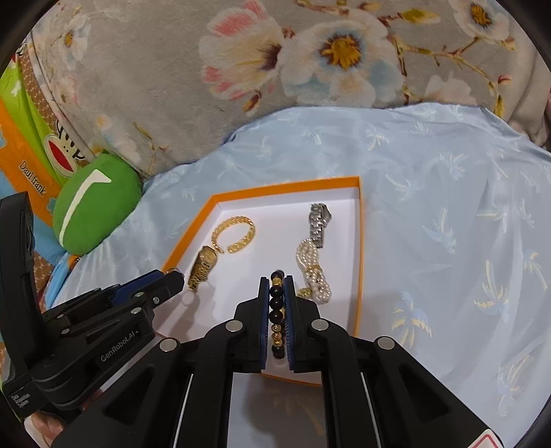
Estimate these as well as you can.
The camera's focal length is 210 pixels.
camera-nearest of the spot at x=245, y=337 and the spot at x=147, y=278: The spot at x=245, y=337.
the spot at x=147, y=260 depth from viewpoint: 29.8 centimetres.
nearer item, the spot at x=340, y=251 vs the spot at x=289, y=234: The spot at x=340, y=251.
camera range gap the spot at x=446, y=135 over the spot at x=374, y=353: 15.7 centimetres.
